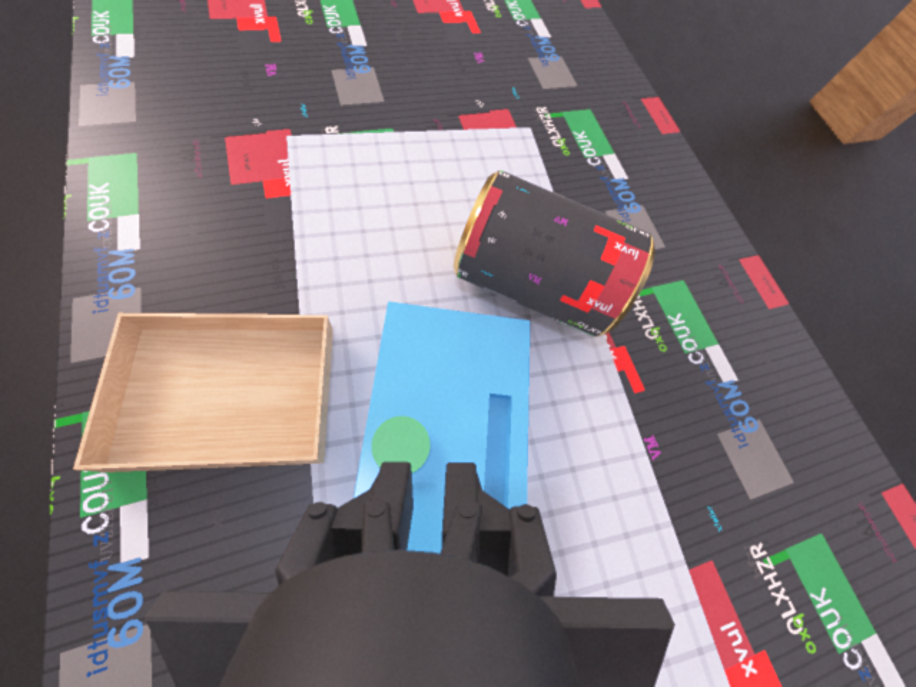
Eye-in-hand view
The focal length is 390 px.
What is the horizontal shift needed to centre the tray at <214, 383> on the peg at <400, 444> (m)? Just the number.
0.110
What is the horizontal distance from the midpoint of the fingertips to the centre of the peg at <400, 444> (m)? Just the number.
0.025
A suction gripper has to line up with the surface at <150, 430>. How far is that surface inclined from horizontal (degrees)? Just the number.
0
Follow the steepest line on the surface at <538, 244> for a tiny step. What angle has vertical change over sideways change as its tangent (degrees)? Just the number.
33
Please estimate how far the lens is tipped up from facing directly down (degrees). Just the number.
23
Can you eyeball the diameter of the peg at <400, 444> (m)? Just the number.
0.031
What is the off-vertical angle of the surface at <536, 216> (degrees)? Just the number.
79
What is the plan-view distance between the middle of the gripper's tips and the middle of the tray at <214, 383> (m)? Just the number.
0.128
